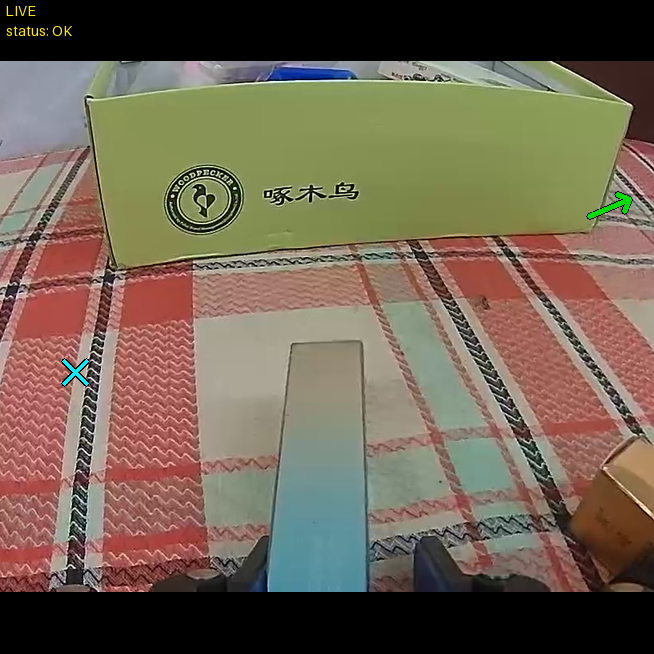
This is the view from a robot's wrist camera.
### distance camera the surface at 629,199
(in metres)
0.387 meters

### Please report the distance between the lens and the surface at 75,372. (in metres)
0.217 meters

